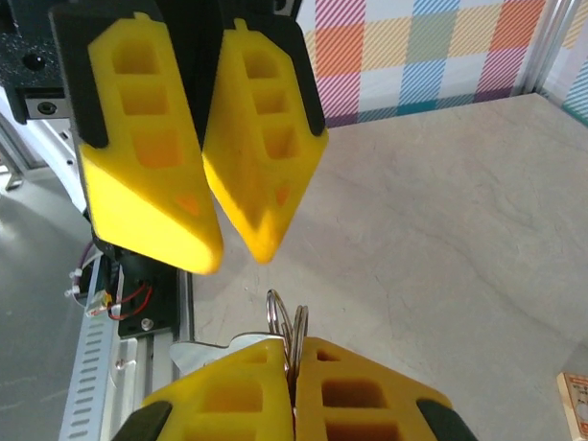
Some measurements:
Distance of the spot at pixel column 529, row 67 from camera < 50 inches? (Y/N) Y.
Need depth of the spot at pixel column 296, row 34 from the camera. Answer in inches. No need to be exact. 5 inches.
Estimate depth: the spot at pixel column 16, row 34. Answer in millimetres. 105 millimetres.
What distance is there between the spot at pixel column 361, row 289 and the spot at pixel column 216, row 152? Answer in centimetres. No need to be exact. 37 centimetres.
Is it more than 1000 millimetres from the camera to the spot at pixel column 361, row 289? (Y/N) N.
